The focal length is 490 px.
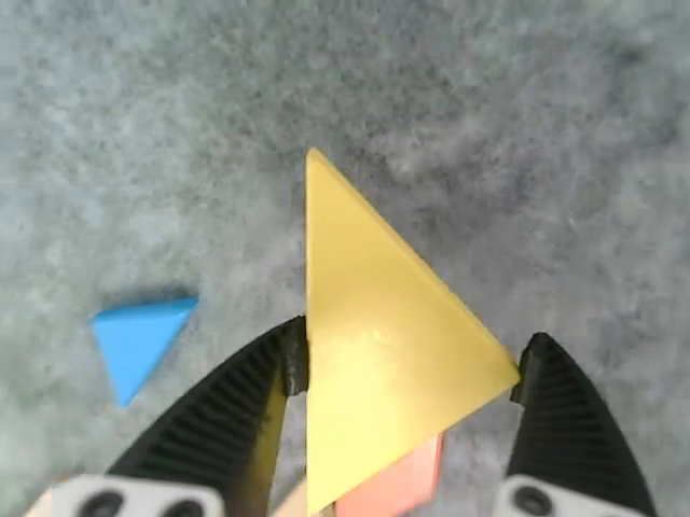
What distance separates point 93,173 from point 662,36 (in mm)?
159

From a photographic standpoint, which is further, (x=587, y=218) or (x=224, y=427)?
(x=587, y=218)

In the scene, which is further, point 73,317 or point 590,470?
point 73,317

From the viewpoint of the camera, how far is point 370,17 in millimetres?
126

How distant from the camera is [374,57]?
12.9cm

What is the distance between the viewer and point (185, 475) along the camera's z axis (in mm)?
79

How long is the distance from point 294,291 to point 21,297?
0.317 ft

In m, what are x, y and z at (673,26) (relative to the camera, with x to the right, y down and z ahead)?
(0.080, -0.055, 0.117)

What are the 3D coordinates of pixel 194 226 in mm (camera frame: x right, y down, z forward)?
(-45, -8, 152)

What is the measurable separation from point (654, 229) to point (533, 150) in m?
0.040

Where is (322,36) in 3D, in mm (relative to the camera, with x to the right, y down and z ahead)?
(-4, -57, 129)

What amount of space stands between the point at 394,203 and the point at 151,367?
0.096 metres

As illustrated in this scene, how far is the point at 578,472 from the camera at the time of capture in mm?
80

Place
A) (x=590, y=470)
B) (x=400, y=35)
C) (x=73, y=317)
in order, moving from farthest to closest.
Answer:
1. (x=73, y=317)
2. (x=400, y=35)
3. (x=590, y=470)

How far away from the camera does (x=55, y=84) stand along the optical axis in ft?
0.464

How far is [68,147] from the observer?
0.148 m

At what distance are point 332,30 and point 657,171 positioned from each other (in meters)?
0.093

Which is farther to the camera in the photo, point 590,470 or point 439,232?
point 439,232

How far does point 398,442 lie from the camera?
0.389 ft

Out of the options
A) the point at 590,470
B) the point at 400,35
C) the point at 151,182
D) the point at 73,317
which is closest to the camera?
the point at 590,470

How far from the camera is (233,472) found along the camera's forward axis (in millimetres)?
81

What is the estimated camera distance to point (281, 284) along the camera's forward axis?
15.5 centimetres

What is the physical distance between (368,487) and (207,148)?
0.409ft
